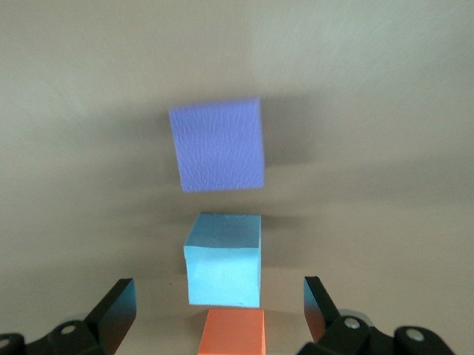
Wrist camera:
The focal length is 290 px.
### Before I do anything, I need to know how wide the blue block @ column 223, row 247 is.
Roughly 5.9 cm

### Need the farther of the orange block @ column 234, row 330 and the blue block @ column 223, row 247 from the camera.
The orange block

